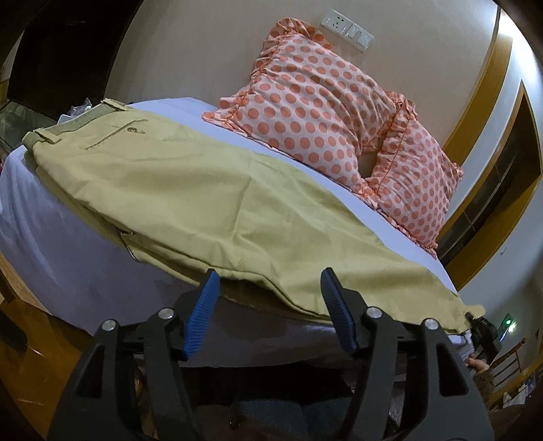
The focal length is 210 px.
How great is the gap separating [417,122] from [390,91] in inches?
5.82

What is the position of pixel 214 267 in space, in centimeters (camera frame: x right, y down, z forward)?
(-3.6, 2.8, 12.7)

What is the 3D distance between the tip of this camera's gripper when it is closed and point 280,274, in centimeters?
2.6

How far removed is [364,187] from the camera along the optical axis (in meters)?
0.605

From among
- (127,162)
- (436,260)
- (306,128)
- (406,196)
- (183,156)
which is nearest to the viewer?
(127,162)

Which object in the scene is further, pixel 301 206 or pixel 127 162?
pixel 301 206

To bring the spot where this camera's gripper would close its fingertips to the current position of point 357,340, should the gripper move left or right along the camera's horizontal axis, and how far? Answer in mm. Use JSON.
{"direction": "right", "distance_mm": 33}

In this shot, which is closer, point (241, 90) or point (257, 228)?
point (257, 228)

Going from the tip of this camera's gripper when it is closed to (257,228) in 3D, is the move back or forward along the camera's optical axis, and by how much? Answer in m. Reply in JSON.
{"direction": "forward", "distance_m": 0.058}

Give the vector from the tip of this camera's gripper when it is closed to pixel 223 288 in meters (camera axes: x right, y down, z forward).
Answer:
(-0.032, 0.011, 0.005)

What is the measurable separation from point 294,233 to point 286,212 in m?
0.027

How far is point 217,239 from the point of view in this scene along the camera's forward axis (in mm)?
146

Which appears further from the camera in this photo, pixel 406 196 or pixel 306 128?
pixel 406 196

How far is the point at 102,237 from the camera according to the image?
0.114 m

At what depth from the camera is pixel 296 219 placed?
0.238 m

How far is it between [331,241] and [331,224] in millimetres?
55

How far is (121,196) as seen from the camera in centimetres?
11.7

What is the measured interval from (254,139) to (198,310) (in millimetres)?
442

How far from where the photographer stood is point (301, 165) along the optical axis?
0.492 m

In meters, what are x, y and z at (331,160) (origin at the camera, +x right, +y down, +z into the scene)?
(0.156, -0.161, 0.507)

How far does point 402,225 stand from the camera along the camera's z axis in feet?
1.945

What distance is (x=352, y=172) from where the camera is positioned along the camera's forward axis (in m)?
0.539

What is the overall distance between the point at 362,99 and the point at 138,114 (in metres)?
0.577

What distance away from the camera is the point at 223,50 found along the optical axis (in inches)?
19.28

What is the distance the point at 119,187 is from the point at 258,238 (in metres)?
0.122

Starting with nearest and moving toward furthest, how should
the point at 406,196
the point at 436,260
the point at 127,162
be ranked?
1. the point at 127,162
2. the point at 406,196
3. the point at 436,260

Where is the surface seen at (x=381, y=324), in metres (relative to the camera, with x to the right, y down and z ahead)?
(0.044, 0.041, 0.068)
